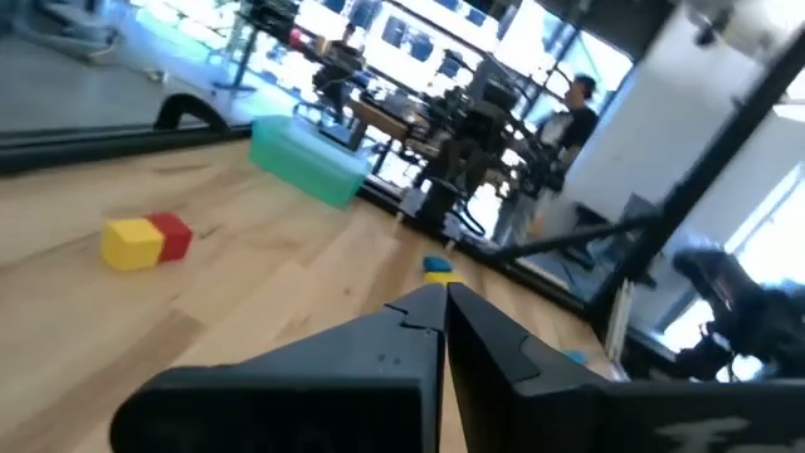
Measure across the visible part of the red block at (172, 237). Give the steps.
Actual size ≈ 4.1 cm
Opposite edges: (165, 213), (178, 258)
Size in the image = sqrt((178 - 165)^2 + (258 - 213)^2) = 47 px
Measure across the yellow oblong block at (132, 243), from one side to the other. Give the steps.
Actual size ≈ 4.1 cm
Opposite edges: (132, 219), (132, 269)
Size in the image = 269 - 219 = 50 px
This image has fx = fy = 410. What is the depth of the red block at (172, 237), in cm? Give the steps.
Distance from the camera = focal length * actual size / size in the image = 410 * 4.1 / 47 = 35.8 cm
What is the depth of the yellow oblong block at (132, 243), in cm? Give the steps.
Distance from the camera = focal length * actual size / size in the image = 410 * 4.1 / 50 = 33.6 cm
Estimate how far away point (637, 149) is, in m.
4.178
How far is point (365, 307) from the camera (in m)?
0.445
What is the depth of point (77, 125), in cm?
225.3
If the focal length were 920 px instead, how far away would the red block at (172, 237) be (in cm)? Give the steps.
Distance from the camera = focal length * actual size / size in the image = 920 * 4.1 / 47 = 80.3 cm
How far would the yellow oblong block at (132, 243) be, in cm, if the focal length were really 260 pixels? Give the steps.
Distance from the camera = focal length * actual size / size in the image = 260 * 4.1 / 50 = 21.3 cm
